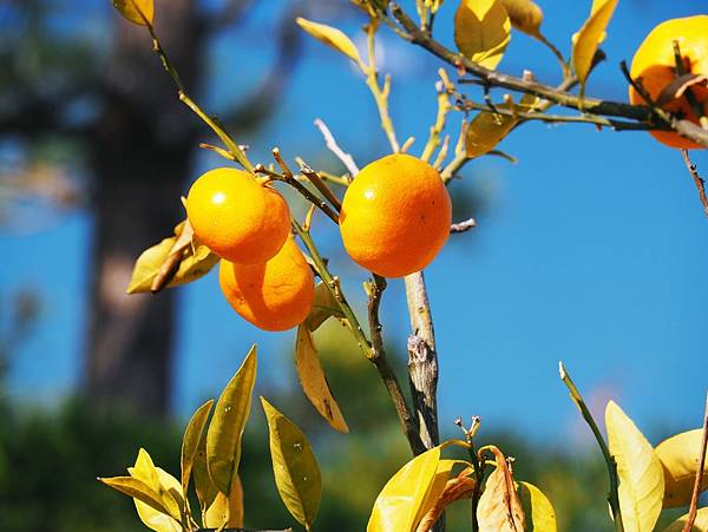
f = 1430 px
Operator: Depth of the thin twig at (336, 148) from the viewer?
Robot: ~75.5 centimetres
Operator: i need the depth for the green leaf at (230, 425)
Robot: ~60.5 centimetres
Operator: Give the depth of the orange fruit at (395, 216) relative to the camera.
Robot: ~58.5 centimetres
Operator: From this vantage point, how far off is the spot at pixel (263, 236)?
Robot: ~59.0 centimetres
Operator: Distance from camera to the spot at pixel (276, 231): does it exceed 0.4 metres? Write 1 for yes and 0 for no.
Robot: 1
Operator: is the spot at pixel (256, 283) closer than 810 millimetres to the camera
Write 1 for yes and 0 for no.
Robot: 1
